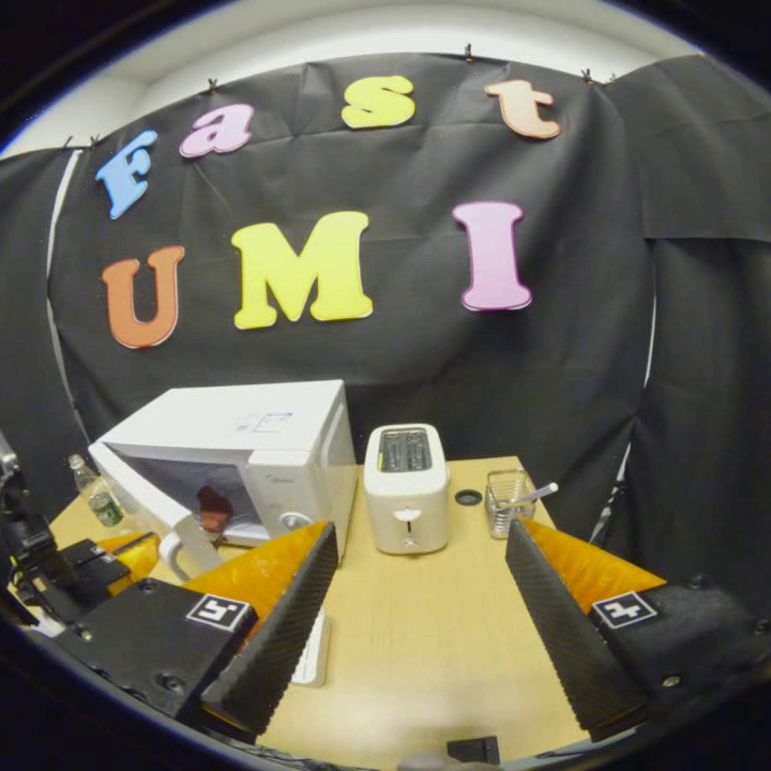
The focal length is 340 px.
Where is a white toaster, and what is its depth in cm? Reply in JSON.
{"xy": [407, 464], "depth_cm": 52.1}
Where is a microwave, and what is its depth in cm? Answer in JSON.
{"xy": [236, 446], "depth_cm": 41.0}
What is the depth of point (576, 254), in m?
0.73
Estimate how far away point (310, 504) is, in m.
0.41
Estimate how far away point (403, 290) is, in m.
0.78
